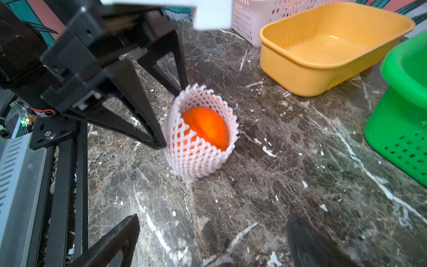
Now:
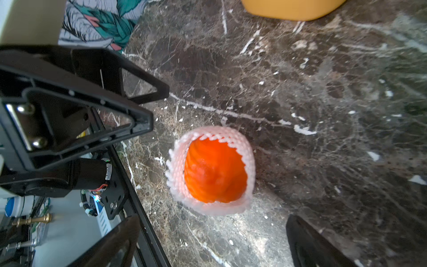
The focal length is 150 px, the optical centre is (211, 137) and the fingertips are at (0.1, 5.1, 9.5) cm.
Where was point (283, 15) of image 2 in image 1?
[280, 82]
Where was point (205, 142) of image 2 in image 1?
[206, 109]
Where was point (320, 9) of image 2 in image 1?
[302, 91]
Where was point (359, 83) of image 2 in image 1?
[309, 140]
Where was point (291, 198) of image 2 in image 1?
[242, 193]
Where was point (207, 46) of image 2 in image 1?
[223, 69]
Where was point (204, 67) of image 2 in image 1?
[214, 79]
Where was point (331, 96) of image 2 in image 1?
[292, 139]
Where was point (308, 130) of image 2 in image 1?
[271, 152]
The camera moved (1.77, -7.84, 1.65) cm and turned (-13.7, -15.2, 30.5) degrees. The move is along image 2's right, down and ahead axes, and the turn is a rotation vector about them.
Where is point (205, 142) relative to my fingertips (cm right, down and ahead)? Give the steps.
Same point in image 1: (206, 109)
Lens distortion: small
Corrected for the turn = (206, 109) rotated by (13.7, 15.2, -30.5) degrees = (221, 67)
Shift in y = 67 - 142 = -75 px
Pixels from centre = 67 - 137 = -70 px
Depth = (focal length * move down - pixels from centre * move ahead) / shift = (150 * (-7.84) - (-70) * 1.65) / (-75) = (-1176 - (-115.5)) / (-75) = -1060.5 / (-75) = 14.1 cm
Right of the camera = (x - centre x) * depth / focal length = (205 - 211) * 14.1 / 150 = -0.6 cm
Down from the camera = (y - centre y) * depth / focal length = (142 - 137) * 14.1 / 150 = 0.5 cm
Offset = (right, down, depth) - fingertips = (-0.6, 0.5, 14.1) - (0.1, 5.1, 9.5) = (-0.7, -4.6, 4.6) cm
Would closing now pinch that exact spot? no
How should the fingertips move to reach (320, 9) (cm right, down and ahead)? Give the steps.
Same point in image 1: (302, 91)
Lens distortion: small, but non-square pixels can throw off triangulation
Depth by eye: about 15.7 cm
Right of the camera: about 11.5 cm
Down from the camera: about -12.6 cm
Offset = (right, down, depth) - fingertips = (11.5, -12.6, 15.7) - (0.1, 5.1, 9.5) = (11.4, -17.7, 6.2) cm
Would closing now pinch that exact spot? no
